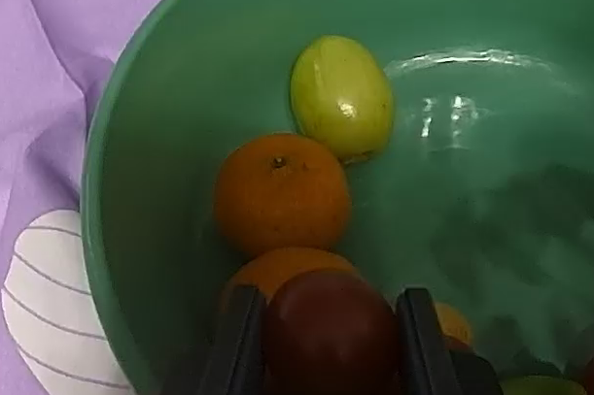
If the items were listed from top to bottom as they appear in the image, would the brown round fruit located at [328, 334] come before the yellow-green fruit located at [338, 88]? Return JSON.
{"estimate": "no"}
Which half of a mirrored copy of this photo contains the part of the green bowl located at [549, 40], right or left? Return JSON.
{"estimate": "left"}
